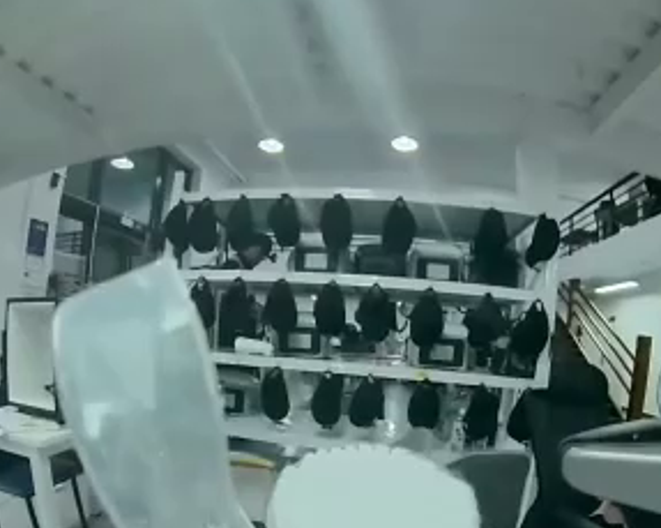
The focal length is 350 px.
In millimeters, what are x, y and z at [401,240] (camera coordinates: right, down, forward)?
(317, -110, 1596)

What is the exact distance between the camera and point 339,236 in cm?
165.9

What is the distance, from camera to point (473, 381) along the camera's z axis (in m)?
1.453

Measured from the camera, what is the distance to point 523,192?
2207 millimetres

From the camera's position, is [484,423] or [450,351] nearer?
[484,423]

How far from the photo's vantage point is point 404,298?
1755 mm

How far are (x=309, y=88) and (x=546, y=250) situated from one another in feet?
5.982

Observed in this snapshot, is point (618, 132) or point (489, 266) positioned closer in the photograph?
point (489, 266)

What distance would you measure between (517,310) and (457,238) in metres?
0.552

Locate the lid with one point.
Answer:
(155,464)

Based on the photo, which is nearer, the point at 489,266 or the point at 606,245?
the point at 489,266

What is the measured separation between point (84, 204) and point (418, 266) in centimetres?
511.1

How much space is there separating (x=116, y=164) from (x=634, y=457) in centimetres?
663.6

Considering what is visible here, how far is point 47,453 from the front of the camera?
0.893 metres

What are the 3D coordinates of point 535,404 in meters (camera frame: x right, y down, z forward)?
(0.806, 0.504, 1.147)

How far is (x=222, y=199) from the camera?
5.938 ft

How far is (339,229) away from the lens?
1.655m

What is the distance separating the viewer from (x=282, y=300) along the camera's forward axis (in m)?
1.582
